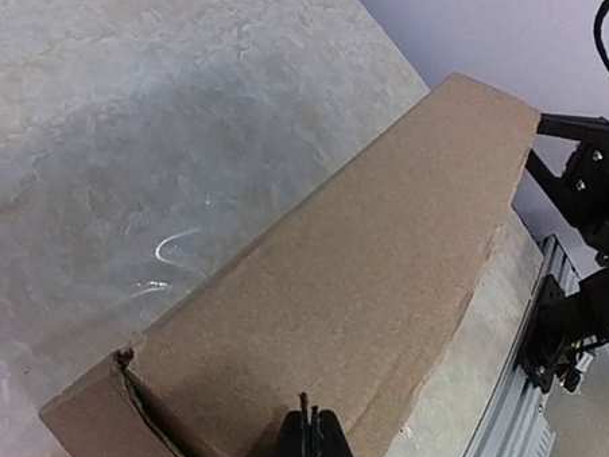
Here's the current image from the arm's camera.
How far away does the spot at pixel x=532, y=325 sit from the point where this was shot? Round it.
55 centimeters.

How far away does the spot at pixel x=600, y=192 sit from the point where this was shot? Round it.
25 centimeters.

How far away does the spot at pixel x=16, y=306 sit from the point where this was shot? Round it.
24 centimeters.

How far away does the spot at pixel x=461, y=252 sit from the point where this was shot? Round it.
16 centimeters.

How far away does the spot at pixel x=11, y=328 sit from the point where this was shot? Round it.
23 centimeters.

